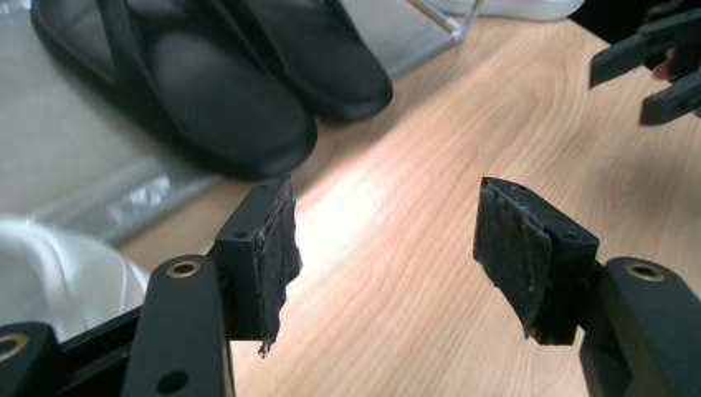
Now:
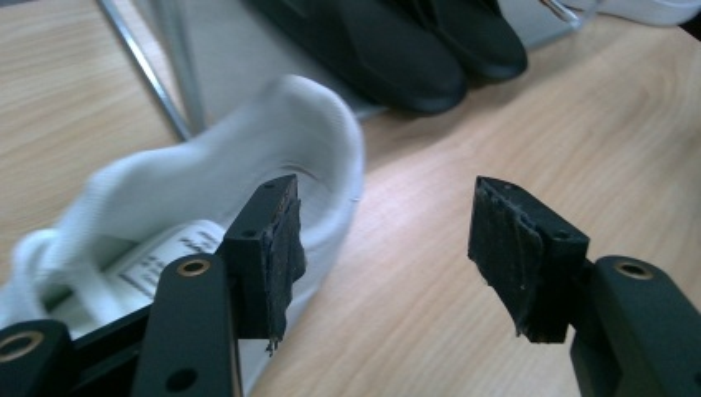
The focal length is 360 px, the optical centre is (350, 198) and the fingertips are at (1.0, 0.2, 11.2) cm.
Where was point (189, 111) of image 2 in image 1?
out of view
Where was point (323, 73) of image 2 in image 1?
[152, 144]
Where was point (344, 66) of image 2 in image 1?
[172, 136]
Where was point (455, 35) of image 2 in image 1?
[304, 76]
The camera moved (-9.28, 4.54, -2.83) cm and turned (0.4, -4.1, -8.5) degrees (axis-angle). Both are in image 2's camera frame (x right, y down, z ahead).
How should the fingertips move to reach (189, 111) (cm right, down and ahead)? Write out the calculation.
Match in image 1: out of view, so can't triangulate
Depth ≈ 17.2 cm
Right of the camera = (x - centre x) · depth / focal length = (189 - 350) · 17.2 / 360 = -7.7 cm
Down from the camera = (y - centre y) · depth / focal length = (111 - 198) · 17.2 / 360 = -4.2 cm
Offset = (right, down, depth) - fingertips = (-7.7, -4.2, 17.2) - (1.0, 0.2, 11.2) = (-8.7, -4.4, 6.0) cm
Between the fingers? no
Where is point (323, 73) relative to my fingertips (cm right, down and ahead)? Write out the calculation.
Match in image 1: (152, 144)
Lens distortion: small
With the camera's turn undone = (152, 144) rotated by (-0.4, 4.1, 8.5) degrees = (194, 123)
Disparity in x = 194 - 323 = -129 px
Pixels from centre = 194 - 350 = -156 px
Depth = (focal length · move right - pixels from centre · move ahead) / disparity = (360 · (-9.28) - (-156) · (-2.83)) / (-129) = (-3340.8 - 441.48) / (-129) = -3782.28 / (-129) = 29.3 cm
Right of the camera = (x - centre x) · depth / focal length = (323 - 350) · 29.3 / 360 = -2.2 cm
Down from the camera = (y - centre y) · depth / focal length = (73 - 198) · 29.3 / 360 = -10.2 cm
Offset = (right, down, depth) - fingertips = (-2.2, -10.2, 29.3) - (1.0, 0.2, 11.2) = (-3.2, -10.4, 18.1) cm
Between the fingers? no
